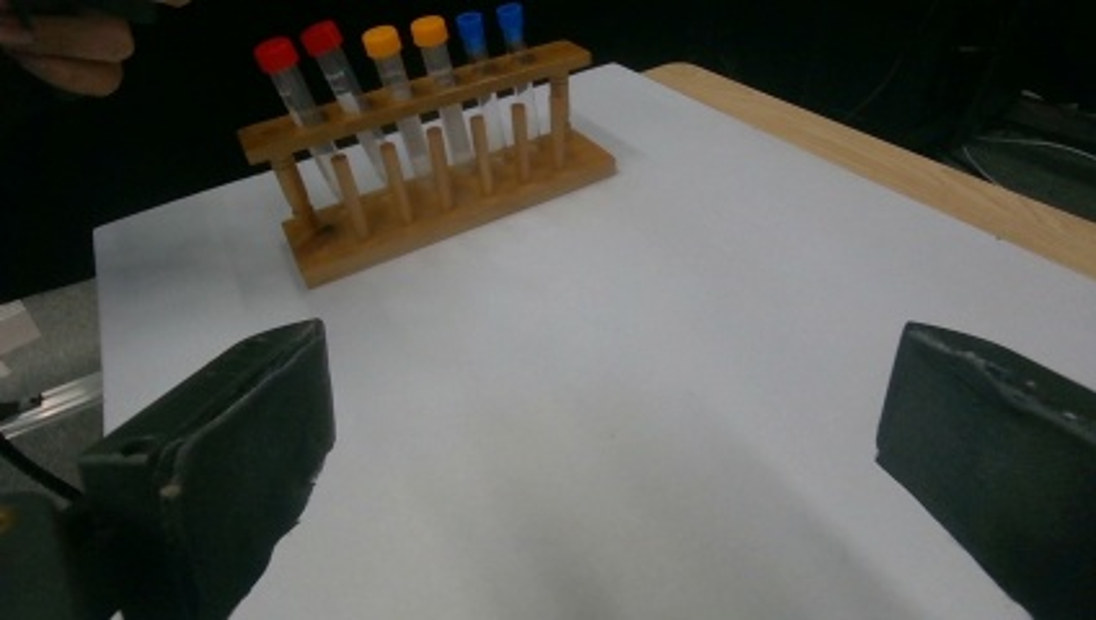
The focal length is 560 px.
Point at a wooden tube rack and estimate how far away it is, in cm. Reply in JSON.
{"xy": [376, 226], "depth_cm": 38.3}
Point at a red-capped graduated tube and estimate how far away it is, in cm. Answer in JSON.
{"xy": [275, 52], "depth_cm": 31.3}
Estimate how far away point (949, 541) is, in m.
0.219
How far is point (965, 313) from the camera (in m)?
0.306
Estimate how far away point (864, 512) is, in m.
0.230
